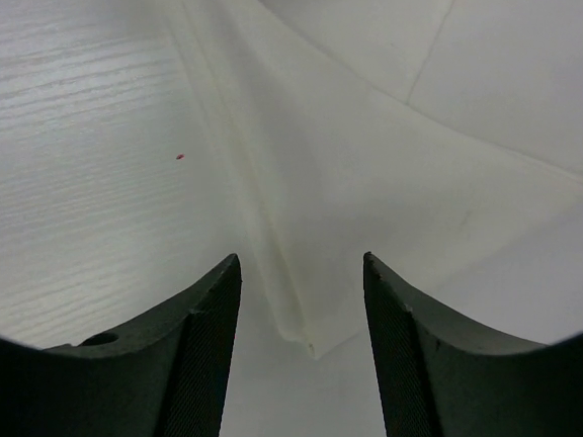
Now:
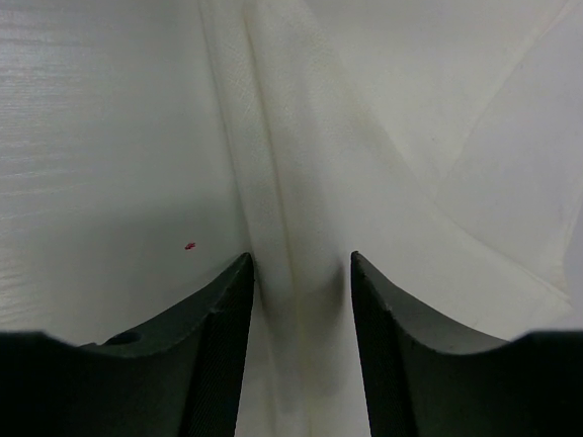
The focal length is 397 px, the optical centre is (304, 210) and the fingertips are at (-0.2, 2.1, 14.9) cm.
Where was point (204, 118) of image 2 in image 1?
[169, 63]
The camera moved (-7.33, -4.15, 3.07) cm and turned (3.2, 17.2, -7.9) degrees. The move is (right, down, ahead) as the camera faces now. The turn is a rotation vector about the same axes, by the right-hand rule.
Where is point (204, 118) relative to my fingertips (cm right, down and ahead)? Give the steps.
Match in image 1: (169, 63)
Lens distortion: small
With the camera's turn undone = (169, 63) rotated by (-3.2, -17.2, 7.9) degrees = (46, 39)
Parallax in x = 46 − 204 = -158 px
Pixels from centre = 46 − 304 = -258 px
Depth = (focal length × move right − pixels from centre × move ahead) ÷ parallax = (397 × (-7.33) − (-258) × 3.07) ÷ (-158) = (-2910.01 − (-792.06)) ÷ (-158) = -2117.95 ÷ (-158) = 13.4 cm
Right of the camera = (x − centre x) × depth ÷ focal length = (204 − 304) × 13.4 ÷ 397 = -3.4 cm
Down from the camera = (y − centre y) × depth ÷ focal length = (118 − 210) × 13.4 ÷ 397 = -3.1 cm
Offset = (right, down, depth) − fingertips = (-3.4, -3.1, 13.4) − (-0.2, 2.1, 14.9) = (-3.2, -5.2, -1.5) cm
If I closed now, would that point be between the fingertips? no
